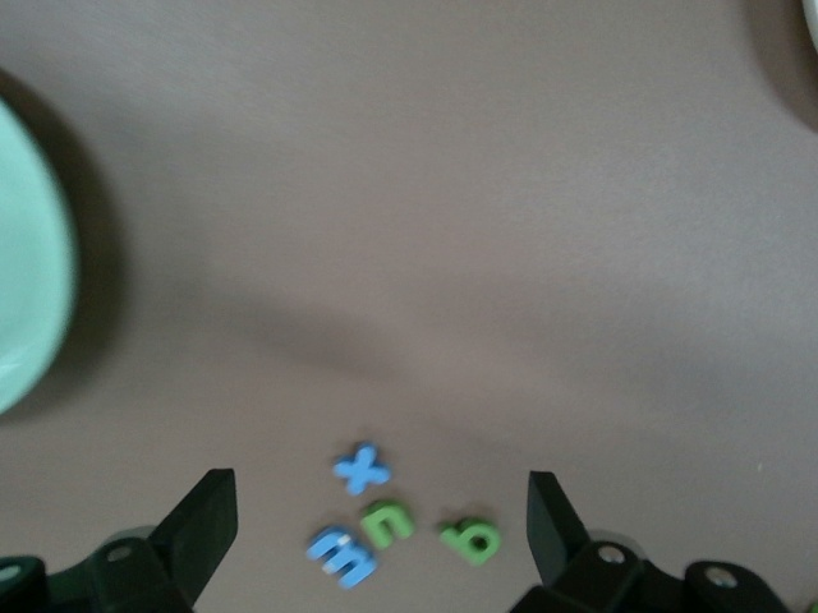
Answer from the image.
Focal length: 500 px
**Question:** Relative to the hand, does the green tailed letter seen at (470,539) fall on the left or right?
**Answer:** Right.

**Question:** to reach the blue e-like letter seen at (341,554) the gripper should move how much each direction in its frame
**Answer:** 3.1 centimeters to the left; 9.0 centimeters down; 11.6 centimeters forward.

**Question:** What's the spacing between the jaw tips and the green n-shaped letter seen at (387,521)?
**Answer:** 13.9 centimeters.

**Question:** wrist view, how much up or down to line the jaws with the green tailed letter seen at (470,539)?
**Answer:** 8.3 centimeters down.

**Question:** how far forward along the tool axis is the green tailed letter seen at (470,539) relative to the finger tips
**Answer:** 12.0 centimeters.

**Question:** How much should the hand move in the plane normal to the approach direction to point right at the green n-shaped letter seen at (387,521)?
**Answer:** 0.5 centimeters to the left; 7.1 centimeters down.

